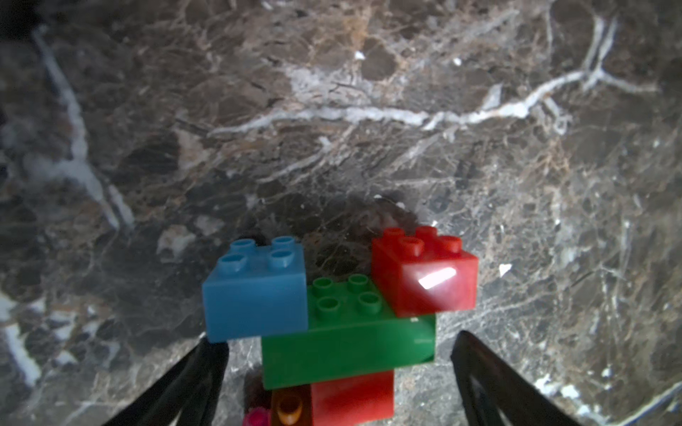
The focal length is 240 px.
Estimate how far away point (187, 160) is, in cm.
9.7
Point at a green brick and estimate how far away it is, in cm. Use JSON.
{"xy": [356, 340], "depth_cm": 8.3}
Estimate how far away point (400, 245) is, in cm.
9.2
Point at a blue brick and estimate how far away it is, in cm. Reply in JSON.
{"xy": [254, 291], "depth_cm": 7.4}
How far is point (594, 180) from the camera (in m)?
0.133
